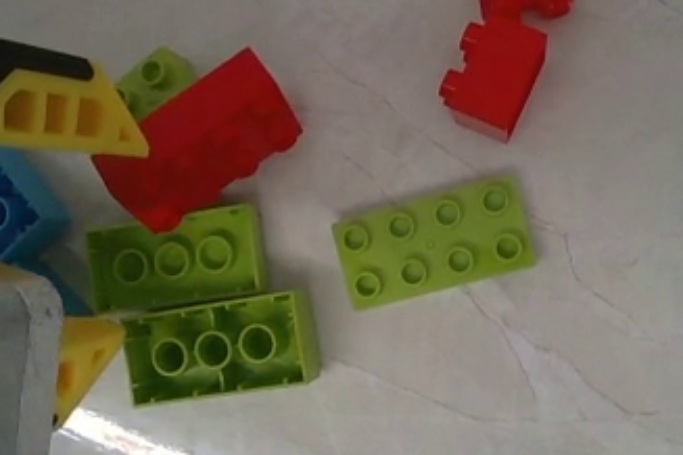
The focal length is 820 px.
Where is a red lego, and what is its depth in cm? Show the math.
Pixel: (232, 117)
Opposite edges: (121, 203), (278, 86)
Size in pixels = √((278 − 121)² + (203 − 86)²) = 196 px
Actual size ≈ 6.4 cm
Depth = focal length × actual size ÷ size in pixels = 820 × 6.4 ÷ 196 = 26.8 cm
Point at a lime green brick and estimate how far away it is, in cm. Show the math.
Pixel: (460, 236)
Opposite edges: (343, 266), (525, 218)
Size in pixels = √((525 − 343)² + (266 − 218)²) = 188 px
Actual size ≈ 6.3 cm
Depth = focal length × actual size ÷ size in pixels = 820 × 6.3 ÷ 188 = 27.5 cm
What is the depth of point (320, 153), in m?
0.293
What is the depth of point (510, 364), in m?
0.279
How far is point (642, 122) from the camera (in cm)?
27.0
